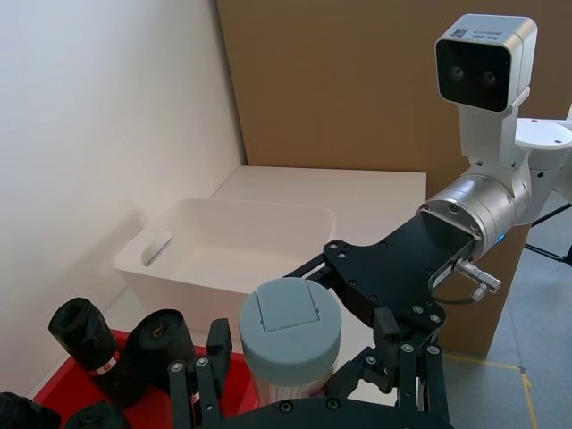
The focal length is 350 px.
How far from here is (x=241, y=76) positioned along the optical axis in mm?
856

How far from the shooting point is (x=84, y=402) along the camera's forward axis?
1.399ft

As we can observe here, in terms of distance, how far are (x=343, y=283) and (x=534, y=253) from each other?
1717mm

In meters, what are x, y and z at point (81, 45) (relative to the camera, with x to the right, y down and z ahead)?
(-0.302, -0.242, 0.511)

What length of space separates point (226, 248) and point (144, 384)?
276 mm

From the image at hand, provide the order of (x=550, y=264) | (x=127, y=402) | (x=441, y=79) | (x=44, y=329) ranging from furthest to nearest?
(x=550, y=264), (x=44, y=329), (x=127, y=402), (x=441, y=79)

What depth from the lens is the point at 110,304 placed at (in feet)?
1.956

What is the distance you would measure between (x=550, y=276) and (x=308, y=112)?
4.247 ft

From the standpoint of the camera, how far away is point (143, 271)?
558 mm

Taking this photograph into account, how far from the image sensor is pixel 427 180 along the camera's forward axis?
858mm

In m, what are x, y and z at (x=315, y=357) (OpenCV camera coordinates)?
(0.012, 0.063, 0.151)

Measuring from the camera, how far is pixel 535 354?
3.794 feet

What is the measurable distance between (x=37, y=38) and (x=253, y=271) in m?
0.453

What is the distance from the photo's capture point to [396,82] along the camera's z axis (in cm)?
75.8

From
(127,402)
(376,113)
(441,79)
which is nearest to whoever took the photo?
(441,79)

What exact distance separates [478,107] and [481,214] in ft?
0.258

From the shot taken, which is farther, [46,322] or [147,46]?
[147,46]

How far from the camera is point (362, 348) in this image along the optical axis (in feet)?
1.554

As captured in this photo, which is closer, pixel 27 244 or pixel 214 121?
pixel 27 244

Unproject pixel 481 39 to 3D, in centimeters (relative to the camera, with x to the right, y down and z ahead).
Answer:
(9.8, -8.6, 17.7)

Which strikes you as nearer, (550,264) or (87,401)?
(87,401)

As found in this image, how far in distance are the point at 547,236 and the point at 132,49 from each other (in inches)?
73.41

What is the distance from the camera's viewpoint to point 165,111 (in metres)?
0.693
